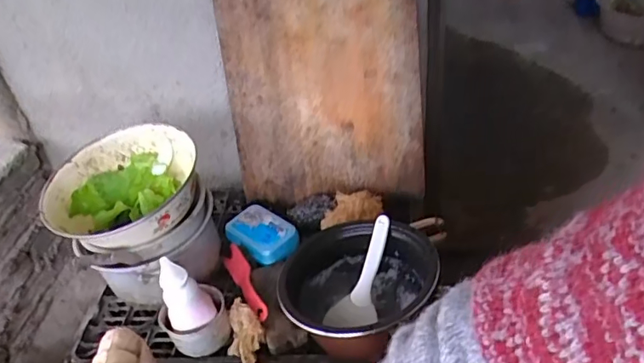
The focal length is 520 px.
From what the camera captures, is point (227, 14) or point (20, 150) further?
point (20, 150)

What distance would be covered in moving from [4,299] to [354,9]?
0.760 meters

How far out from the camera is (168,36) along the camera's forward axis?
0.871 m

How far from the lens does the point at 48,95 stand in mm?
972

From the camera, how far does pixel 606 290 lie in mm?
221

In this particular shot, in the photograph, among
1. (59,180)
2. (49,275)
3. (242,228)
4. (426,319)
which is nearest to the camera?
(426,319)

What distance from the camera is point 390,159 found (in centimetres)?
89.3

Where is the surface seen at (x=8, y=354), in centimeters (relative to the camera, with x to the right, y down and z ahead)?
(-53.7, 29.9, 95.8)

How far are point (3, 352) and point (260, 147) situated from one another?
1.828 feet

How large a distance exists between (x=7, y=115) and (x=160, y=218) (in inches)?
19.35

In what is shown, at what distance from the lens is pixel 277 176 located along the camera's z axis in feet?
2.946

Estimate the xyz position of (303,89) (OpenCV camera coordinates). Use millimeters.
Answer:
(-28, -145, 846)

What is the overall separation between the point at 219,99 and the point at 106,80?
0.192 metres

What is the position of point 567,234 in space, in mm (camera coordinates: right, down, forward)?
(129, 28, 263)

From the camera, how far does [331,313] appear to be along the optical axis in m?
0.691

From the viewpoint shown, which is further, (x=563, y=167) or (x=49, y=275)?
(x=563, y=167)

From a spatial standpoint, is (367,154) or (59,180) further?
(367,154)

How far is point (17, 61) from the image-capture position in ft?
3.039

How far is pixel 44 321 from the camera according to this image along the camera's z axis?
105.4cm

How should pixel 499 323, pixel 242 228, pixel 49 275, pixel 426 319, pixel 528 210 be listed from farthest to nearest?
pixel 528 210
pixel 49 275
pixel 242 228
pixel 426 319
pixel 499 323

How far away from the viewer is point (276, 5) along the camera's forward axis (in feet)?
2.596

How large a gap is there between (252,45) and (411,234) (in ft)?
1.227

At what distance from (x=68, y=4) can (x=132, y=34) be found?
3.75 inches
